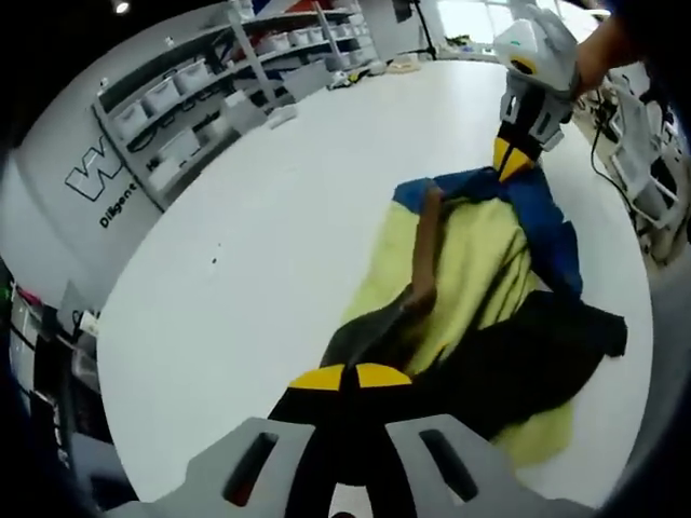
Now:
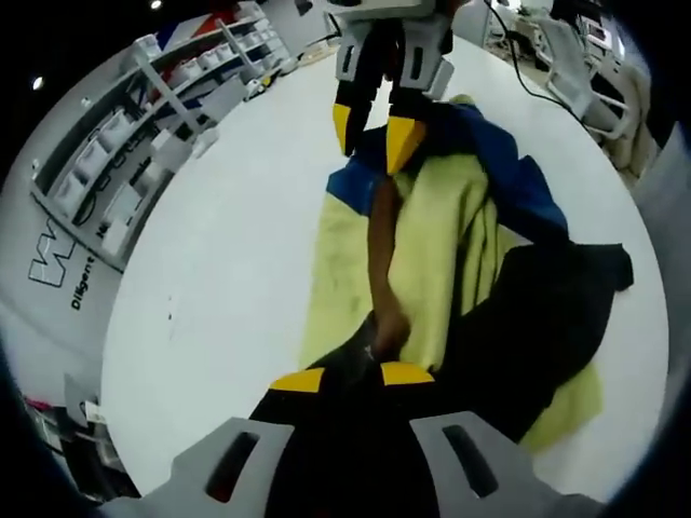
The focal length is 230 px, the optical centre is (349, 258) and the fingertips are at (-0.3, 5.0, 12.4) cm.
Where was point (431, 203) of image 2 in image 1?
[487, 234]
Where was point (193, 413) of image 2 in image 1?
[202, 362]
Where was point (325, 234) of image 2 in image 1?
[382, 237]
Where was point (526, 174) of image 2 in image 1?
[563, 236]
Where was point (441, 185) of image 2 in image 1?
[496, 222]
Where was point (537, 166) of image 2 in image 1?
[574, 233]
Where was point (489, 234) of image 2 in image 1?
[521, 273]
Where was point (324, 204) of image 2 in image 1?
[388, 211]
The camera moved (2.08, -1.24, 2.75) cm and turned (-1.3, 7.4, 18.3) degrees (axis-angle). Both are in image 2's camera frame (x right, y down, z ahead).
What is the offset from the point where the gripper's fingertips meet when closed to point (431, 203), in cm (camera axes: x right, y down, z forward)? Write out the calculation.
In image 1: (487, 234)
Lens distortion: too large to triangulate
Estimated depth ~ 13.1 cm
Right of the camera ~ 5.0 cm
Down from the camera ~ -3.3 cm
Offset = (right, down, depth) - fingertips = (5.0, -3.3, 13.1) - (-0.3, 5.0, 12.4) = (5.3, -8.3, 0.7) cm
Between the fingers? no
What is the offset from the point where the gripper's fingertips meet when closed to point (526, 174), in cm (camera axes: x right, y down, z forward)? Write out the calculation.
In image 1: (563, 236)
Lens distortion: too large to triangulate
Estimated depth ~ 13.6 cm
Right of the camera ~ 14.3 cm
Down from the camera ~ -6.8 cm
Offset = (right, down, depth) - fingertips = (14.3, -6.8, 13.6) - (-0.3, 5.0, 12.4) = (14.6, -11.8, 1.2) cm
Between the fingers? no
